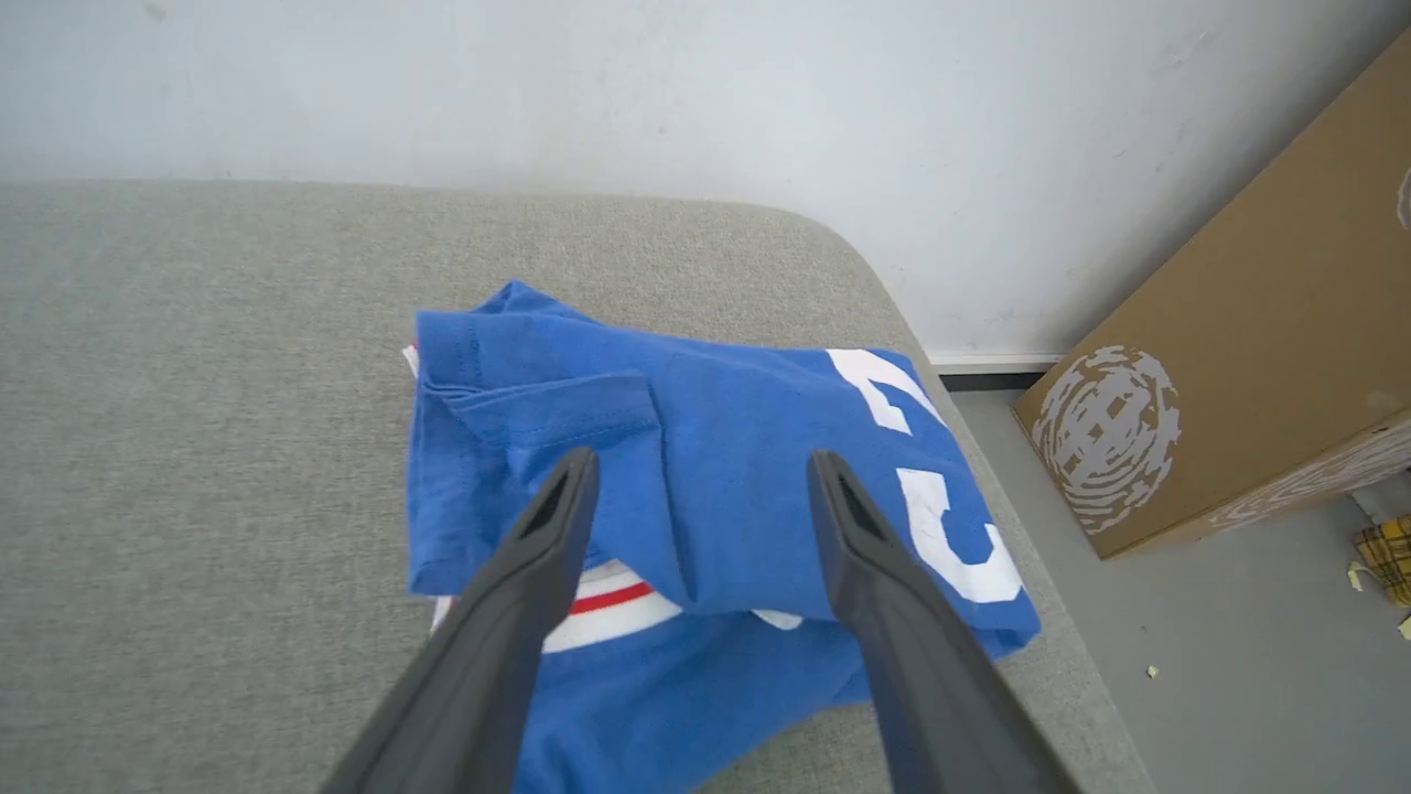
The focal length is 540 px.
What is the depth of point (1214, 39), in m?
0.424
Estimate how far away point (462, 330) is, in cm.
19.4
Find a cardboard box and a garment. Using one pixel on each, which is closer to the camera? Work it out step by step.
Cardboard box: at (1235, 387), depth ≈ 51.8 cm
Garment: at (684, 463), depth ≈ 18.2 cm
Comparison: 18.2 < 51.8
Closer: garment
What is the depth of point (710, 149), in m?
0.448
